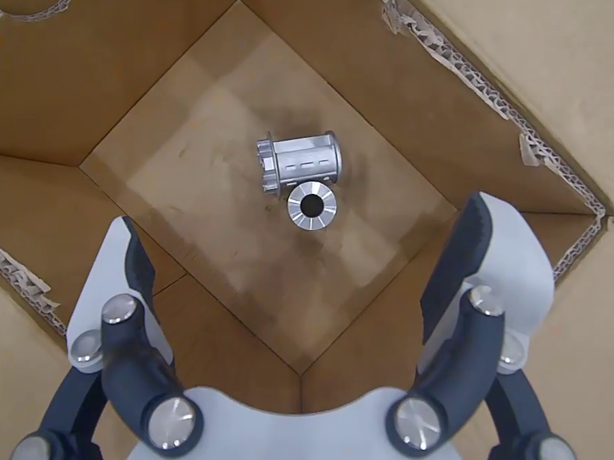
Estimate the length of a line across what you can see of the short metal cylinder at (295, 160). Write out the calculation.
Physical size ≈ 6.5 cm
Edge pixels: (260, 166), (341, 154)
Apparent size = √((341 - 260)² + (166 - 154)²) = 82 px
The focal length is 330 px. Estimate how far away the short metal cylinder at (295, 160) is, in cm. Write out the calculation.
Depth = focal length · physical size / apparent size = 330 · 6.5 / 82 = 26.2 cm
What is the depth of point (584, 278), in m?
0.156
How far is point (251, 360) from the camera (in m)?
0.267
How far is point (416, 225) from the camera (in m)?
0.314
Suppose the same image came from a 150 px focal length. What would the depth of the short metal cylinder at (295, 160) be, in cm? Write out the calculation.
Depth = focal length · physical size / apparent size = 150 · 6.5 / 82 = 11.9 cm
